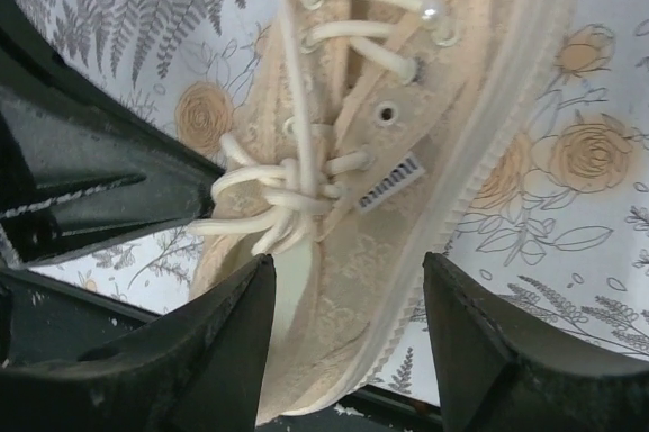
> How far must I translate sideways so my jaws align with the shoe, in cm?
Best guess: 2.1 cm to the right.
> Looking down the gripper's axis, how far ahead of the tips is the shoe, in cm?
5.8 cm forward.
